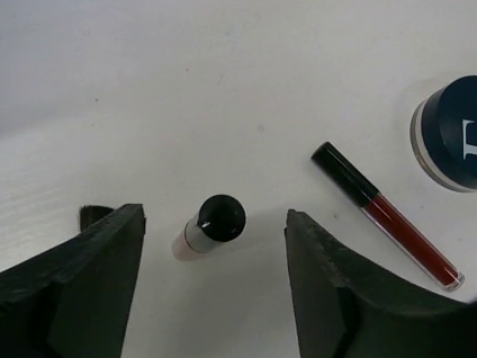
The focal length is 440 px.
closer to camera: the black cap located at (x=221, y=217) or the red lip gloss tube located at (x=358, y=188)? The black cap, it seems.
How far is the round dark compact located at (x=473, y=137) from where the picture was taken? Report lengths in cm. It's 23.8 centimetres away.
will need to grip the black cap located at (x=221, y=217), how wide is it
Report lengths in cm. It measures about 1.3 centimetres.
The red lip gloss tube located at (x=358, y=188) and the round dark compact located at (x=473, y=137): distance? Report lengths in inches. Close to 2.8 inches.
